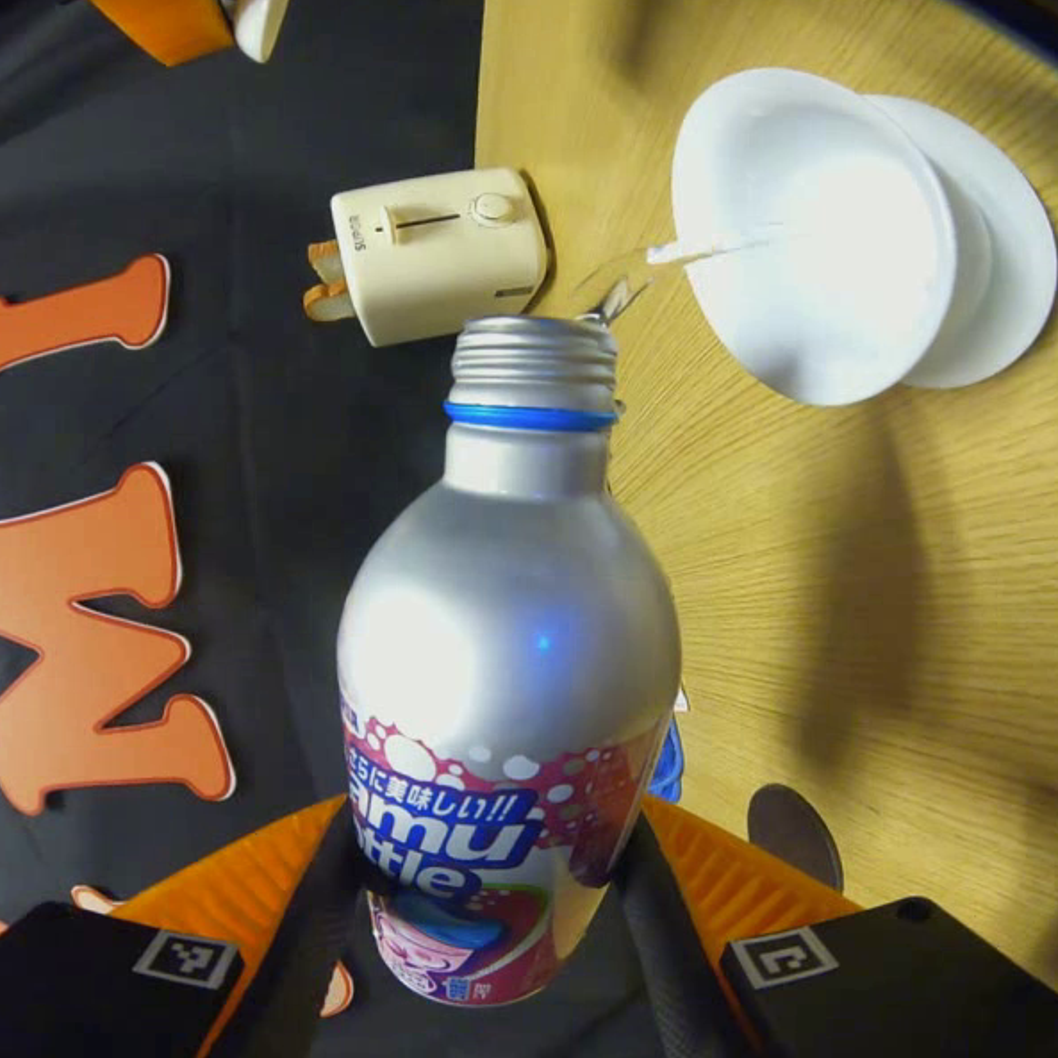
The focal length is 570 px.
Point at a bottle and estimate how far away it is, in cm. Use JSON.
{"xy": [511, 639], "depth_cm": 8.0}
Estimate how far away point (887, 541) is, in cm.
13.1
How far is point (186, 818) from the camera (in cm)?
46.9
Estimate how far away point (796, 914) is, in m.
0.075
